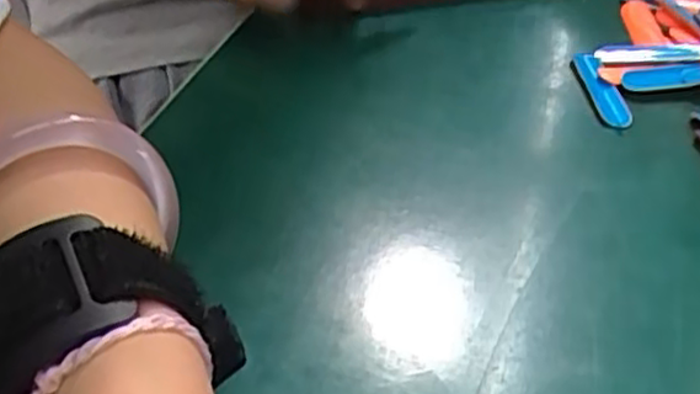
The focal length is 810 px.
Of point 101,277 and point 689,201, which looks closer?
point 101,277

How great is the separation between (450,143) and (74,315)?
20.1cm

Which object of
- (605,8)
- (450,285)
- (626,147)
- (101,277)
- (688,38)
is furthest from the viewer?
(605,8)

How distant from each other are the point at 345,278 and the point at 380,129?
0.295ft

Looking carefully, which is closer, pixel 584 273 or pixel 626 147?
pixel 584 273

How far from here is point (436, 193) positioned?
31.1 centimetres

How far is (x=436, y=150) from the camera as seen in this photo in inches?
13.19

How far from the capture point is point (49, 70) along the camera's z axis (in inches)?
10.65

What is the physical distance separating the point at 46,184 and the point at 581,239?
7.28 inches

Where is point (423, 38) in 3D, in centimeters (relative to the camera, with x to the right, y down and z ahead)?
(3.6, -7.8, 39.5)

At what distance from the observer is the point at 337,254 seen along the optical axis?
279mm

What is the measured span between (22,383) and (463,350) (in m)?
0.131

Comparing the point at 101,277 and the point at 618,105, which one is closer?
the point at 101,277

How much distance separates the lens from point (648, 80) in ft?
1.219

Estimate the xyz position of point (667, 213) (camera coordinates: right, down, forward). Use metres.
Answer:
(0.121, 0.006, 0.309)

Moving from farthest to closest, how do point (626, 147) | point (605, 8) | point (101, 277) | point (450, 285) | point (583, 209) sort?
point (605, 8), point (626, 147), point (583, 209), point (450, 285), point (101, 277)

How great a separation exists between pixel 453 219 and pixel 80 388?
6.58 inches

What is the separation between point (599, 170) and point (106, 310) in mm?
220

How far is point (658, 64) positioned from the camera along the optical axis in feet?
1.259

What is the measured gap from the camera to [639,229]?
0.303 m

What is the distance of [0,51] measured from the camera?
0.266 metres

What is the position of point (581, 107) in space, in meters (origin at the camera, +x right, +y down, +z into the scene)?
(0.105, -0.040, 0.365)

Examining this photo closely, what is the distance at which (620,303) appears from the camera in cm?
27.5
